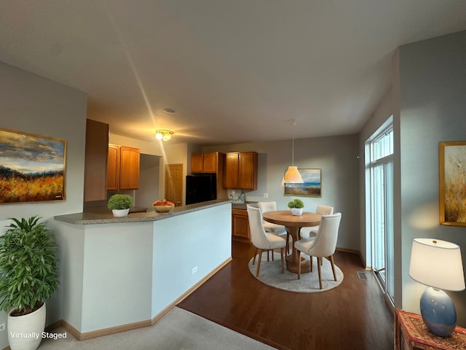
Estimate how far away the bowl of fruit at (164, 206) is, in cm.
227.1
